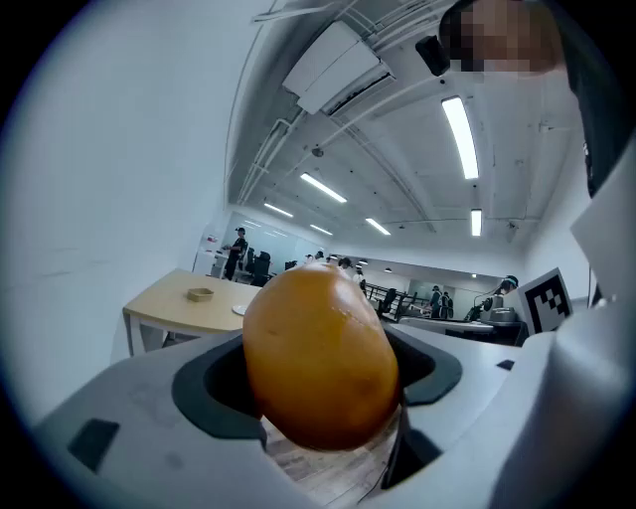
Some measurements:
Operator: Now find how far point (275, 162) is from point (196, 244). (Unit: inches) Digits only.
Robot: 121.4
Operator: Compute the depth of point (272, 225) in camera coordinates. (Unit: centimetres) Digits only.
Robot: 576.7
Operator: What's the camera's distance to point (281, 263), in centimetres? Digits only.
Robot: 595.4
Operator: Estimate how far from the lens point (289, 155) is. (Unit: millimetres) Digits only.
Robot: 3226
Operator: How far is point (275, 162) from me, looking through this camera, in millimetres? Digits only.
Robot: 3656
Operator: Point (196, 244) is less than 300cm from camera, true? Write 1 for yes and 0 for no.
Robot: 1
